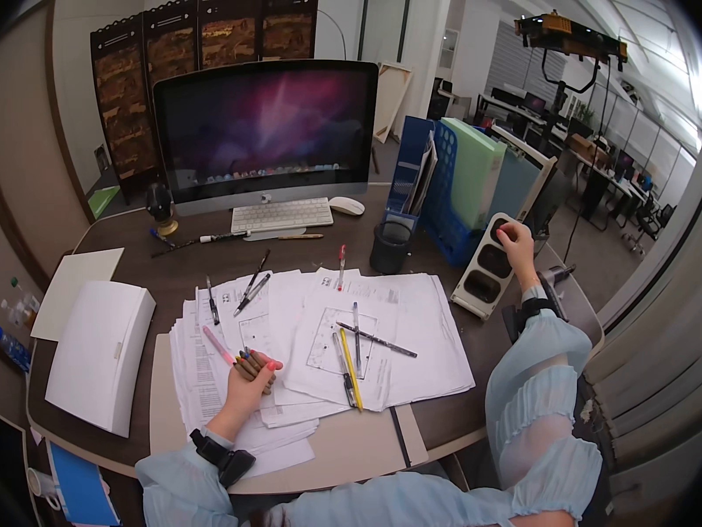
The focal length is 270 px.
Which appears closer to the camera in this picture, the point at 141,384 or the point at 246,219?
the point at 141,384

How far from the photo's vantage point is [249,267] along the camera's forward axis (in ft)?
1.979

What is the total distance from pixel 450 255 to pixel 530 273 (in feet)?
0.971

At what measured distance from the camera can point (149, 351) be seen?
40.6 centimetres

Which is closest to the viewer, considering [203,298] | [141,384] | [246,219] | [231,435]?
[231,435]

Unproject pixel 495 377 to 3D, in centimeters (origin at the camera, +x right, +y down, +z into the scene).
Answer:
(24.4, 19.1, 37.7)

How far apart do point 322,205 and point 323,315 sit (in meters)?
0.368

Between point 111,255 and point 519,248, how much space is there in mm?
1031

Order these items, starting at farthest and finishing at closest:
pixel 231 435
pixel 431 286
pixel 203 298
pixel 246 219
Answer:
pixel 246 219
pixel 431 286
pixel 203 298
pixel 231 435

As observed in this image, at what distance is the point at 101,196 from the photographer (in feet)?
5.830

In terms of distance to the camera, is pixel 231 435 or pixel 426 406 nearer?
pixel 231 435

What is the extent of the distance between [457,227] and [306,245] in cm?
39.0

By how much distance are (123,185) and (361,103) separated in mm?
2359

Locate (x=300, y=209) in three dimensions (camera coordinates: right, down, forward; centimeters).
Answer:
(-14.4, -15.4, 74.8)

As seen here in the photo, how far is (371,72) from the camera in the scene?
1.707 ft

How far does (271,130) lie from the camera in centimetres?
55.1

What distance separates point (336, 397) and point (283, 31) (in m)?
2.134

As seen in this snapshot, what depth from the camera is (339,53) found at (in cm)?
323.1

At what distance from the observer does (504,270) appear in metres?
0.528

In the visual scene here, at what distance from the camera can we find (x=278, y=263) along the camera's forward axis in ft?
2.038

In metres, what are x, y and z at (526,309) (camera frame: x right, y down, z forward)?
(0.305, 0.081, 0.391)

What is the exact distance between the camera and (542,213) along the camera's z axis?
24.03 inches
